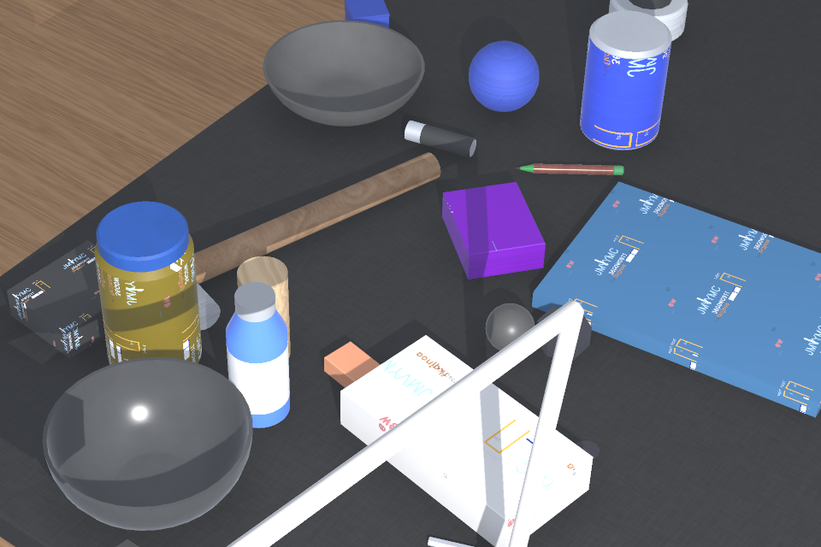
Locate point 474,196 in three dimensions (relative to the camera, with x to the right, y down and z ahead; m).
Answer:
(0.055, -0.067, 1.530)

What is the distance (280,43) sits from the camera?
167.8 centimetres

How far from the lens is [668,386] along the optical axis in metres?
1.40

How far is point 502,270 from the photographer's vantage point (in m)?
1.49

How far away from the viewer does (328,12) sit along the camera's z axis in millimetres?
3065

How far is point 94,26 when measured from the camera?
3.02 m

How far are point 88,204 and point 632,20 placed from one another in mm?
1277

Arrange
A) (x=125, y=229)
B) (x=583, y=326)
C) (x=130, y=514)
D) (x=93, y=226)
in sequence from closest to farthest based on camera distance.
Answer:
(x=130, y=514), (x=125, y=229), (x=583, y=326), (x=93, y=226)

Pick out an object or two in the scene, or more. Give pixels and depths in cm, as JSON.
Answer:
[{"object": "bowl", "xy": [344, 72], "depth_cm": 170.4}, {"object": "box", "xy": [62, 302], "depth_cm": 141.7}]

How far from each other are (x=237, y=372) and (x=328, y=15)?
180.9 cm

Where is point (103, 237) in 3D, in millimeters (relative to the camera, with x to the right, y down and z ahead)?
(-230, -27, 1315)

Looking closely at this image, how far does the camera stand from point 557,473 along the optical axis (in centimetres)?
128.0

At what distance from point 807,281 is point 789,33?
397 millimetres

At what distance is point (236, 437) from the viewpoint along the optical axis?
130.9 cm

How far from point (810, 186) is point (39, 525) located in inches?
29.63

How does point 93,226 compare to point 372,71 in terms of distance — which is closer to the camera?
point 93,226

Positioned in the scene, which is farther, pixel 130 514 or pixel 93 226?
pixel 93 226

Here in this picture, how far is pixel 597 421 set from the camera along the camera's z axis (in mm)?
1372
